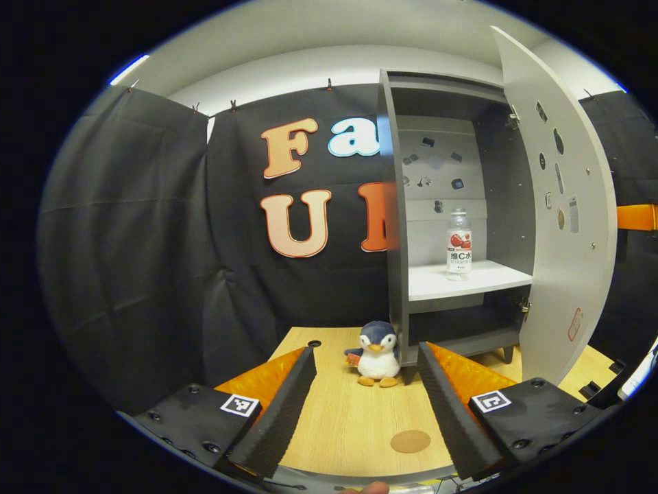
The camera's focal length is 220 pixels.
In this image, the depth of the spot at (x=428, y=304) is roughly 70 cm.
Given the spot at (x=399, y=318) and the spot at (x=256, y=374), the farther one from the lens is the spot at (x=399, y=318).
The picture puts the spot at (x=240, y=162) at a depth of 96 cm.
